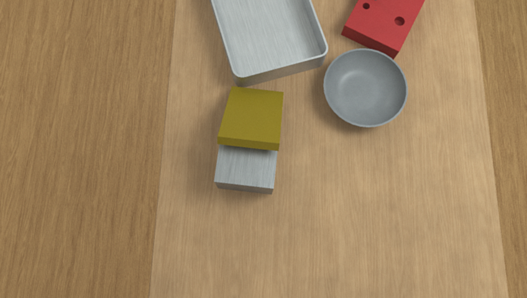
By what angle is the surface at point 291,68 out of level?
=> 90 degrees.
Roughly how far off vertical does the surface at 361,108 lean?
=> 90 degrees.
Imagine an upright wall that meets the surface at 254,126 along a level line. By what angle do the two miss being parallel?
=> 53 degrees.
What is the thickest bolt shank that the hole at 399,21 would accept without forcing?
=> 18 millimeters.
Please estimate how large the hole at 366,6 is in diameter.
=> 13 millimeters.
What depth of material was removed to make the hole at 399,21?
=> 12 millimeters.
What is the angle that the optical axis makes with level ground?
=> 76 degrees.
